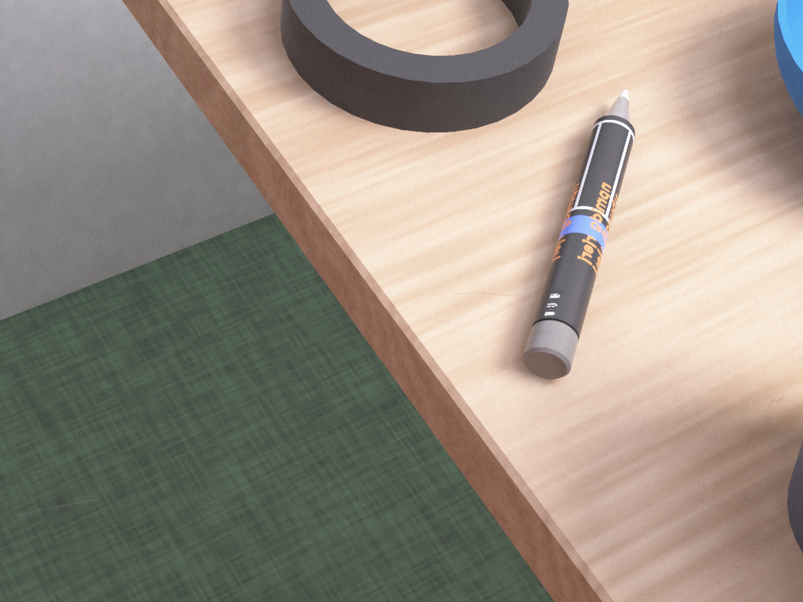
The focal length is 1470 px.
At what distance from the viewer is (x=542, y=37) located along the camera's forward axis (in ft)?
1.668

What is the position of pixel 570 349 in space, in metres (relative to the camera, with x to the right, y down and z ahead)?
(0.051, 0.015, 0.442)

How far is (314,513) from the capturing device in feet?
3.620

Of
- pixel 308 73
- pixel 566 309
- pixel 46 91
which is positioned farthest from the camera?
pixel 46 91

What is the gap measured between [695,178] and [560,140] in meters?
0.049

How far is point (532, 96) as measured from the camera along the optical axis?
52.1 cm

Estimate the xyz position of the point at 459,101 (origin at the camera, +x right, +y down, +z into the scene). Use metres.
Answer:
(0.020, -0.068, 0.498)

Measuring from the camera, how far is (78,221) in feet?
3.746

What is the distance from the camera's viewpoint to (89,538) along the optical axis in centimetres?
107.1

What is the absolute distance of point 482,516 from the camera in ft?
3.665

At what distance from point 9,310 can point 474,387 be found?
2.640 feet

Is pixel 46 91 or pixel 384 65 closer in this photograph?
pixel 384 65

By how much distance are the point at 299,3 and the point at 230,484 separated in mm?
658

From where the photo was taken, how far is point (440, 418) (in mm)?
458

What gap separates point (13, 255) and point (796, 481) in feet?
2.711

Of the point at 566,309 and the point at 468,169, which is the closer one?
the point at 566,309

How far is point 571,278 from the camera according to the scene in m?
0.456
